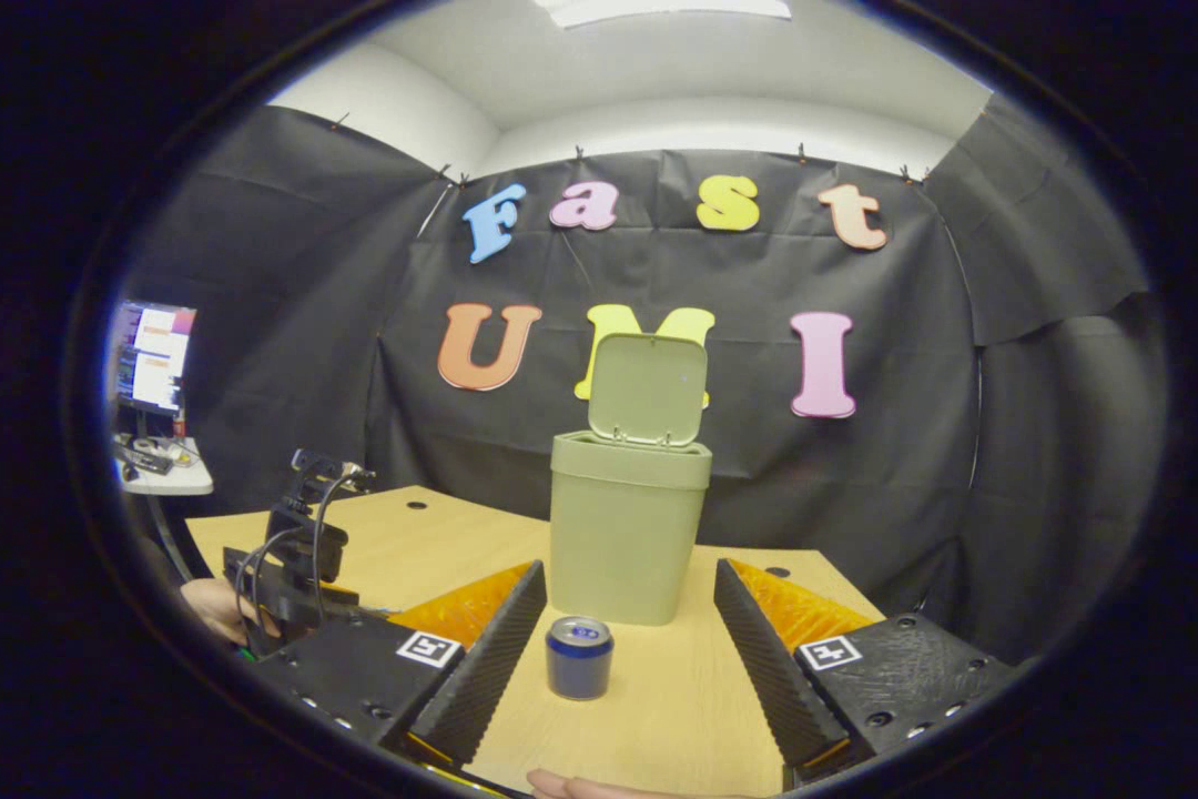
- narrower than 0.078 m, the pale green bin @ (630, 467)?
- No
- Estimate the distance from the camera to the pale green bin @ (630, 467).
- 0.404 m
